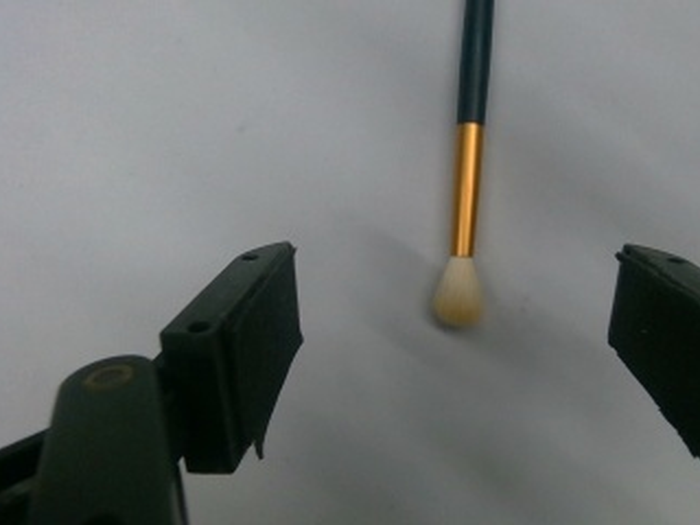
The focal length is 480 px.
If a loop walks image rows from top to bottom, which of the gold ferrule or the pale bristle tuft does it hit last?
The pale bristle tuft.
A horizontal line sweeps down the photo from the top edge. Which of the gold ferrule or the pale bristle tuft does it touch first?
The gold ferrule.
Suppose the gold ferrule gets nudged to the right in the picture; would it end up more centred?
No.
